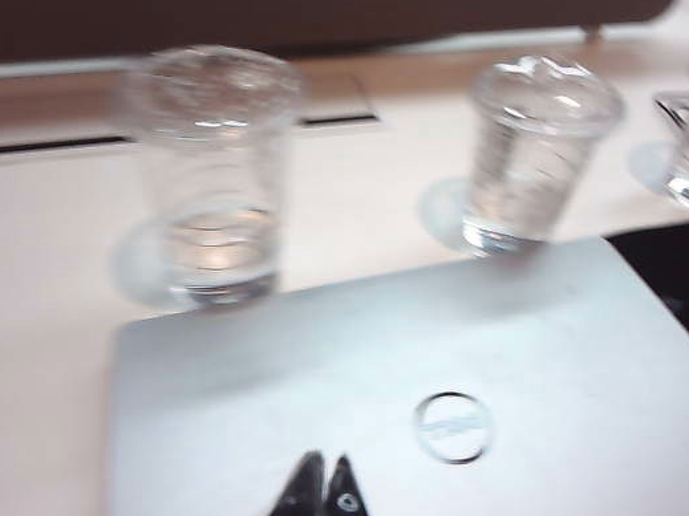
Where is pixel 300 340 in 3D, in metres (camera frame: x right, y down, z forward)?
(-0.025, 0.047, 0.346)

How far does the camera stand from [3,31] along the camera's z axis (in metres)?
0.566

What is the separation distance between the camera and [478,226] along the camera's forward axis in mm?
426

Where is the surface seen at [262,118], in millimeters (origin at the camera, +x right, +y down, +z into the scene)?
(-39, -67, 291)

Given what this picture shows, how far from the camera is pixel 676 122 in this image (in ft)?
1.910

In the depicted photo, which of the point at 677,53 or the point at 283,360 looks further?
the point at 677,53

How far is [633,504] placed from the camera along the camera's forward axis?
281mm

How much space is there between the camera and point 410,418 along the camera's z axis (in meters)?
0.311

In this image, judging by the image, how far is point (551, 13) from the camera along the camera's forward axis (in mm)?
675

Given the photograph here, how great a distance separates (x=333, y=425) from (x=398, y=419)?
3.3 centimetres

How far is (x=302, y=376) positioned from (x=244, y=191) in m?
0.103

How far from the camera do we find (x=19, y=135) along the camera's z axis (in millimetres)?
526

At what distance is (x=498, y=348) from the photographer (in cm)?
34.5

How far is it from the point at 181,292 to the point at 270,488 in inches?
6.03

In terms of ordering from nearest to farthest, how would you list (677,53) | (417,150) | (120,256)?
(120,256) < (417,150) < (677,53)

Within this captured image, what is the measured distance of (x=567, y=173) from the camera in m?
0.365

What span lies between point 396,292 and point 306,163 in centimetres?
18.1

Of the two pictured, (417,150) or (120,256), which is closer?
(120,256)

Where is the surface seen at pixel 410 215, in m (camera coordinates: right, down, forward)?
(0.051, -0.033, 0.462)

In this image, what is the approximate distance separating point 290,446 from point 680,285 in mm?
289

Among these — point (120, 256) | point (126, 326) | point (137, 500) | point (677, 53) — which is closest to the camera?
point (137, 500)

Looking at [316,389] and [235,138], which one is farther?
[316,389]

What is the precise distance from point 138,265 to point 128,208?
0.064 metres
